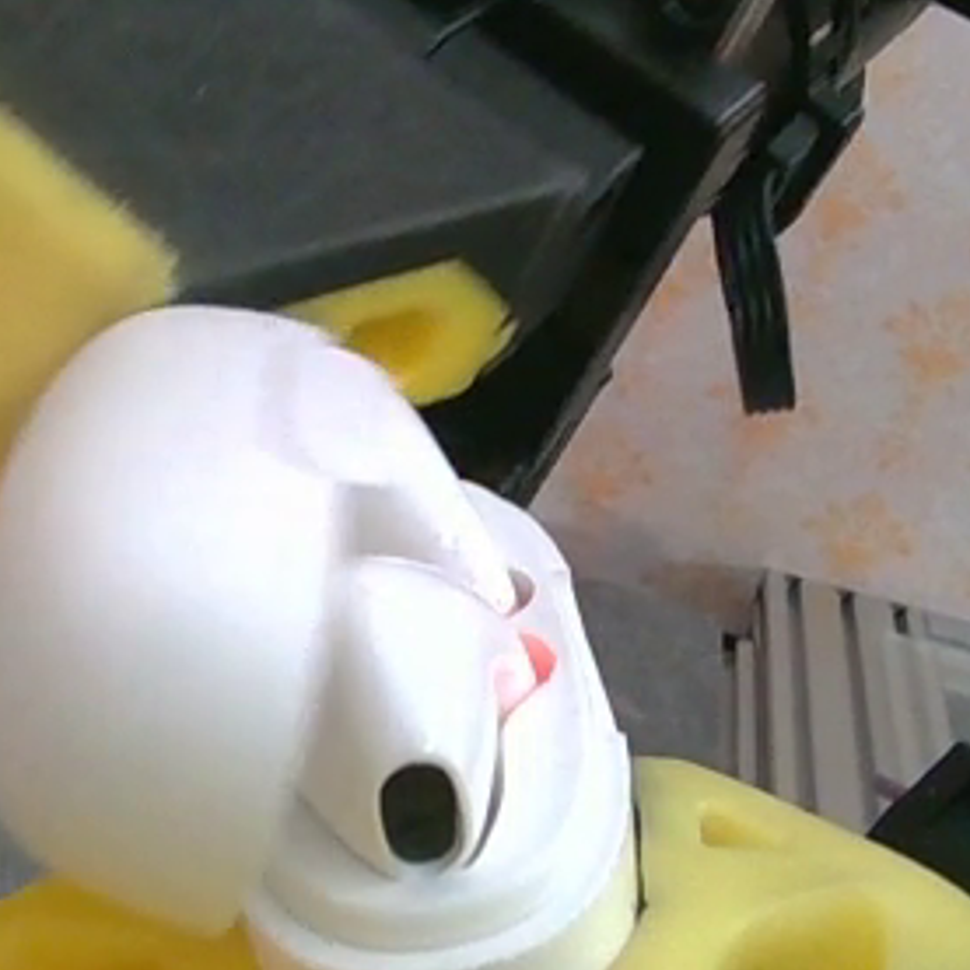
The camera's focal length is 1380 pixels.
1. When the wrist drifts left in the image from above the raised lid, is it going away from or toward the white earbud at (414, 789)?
Away from.
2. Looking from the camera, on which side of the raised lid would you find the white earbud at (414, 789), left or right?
Right.
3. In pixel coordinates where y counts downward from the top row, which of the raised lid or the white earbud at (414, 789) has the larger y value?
The white earbud.
